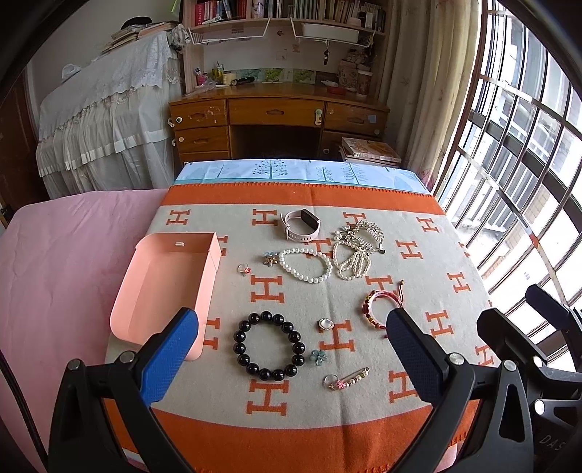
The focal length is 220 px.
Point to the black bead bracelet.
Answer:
(268,346)

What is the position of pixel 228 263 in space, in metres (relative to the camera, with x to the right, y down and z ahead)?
(-0.095, 0.026, 0.336)

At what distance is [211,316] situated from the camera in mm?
278

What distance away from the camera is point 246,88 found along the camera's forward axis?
1.04 metres

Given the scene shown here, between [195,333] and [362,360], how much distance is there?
0.733ft

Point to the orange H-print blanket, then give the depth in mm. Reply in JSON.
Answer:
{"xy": [364, 429], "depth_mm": 185}

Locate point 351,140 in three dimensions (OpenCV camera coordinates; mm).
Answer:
(289, -496, 931)

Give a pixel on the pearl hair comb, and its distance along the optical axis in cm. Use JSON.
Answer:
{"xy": [358, 251], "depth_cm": 35.5}

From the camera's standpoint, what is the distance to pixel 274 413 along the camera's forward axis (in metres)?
0.20

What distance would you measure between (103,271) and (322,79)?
5.327 ft

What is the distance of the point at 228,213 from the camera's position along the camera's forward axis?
1.341 feet

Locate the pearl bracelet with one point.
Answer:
(306, 265)

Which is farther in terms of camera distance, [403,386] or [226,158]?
[226,158]

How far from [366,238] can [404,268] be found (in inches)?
3.45

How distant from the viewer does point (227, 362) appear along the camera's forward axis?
0.24 meters

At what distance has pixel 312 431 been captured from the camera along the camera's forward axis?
7.40 inches

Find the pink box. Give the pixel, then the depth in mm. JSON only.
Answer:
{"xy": [164, 287], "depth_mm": 295}

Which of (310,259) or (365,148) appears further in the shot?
(365,148)

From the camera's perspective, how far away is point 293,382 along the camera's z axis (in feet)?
0.75

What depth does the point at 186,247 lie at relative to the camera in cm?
32.9

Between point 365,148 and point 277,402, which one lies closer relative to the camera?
point 277,402

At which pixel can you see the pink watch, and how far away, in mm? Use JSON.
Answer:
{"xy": [302, 226], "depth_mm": 395}

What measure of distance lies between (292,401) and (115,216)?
0.74 metres
